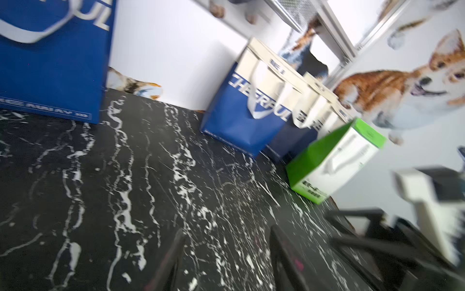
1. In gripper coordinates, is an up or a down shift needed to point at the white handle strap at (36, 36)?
up
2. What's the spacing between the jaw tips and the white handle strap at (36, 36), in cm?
31.0
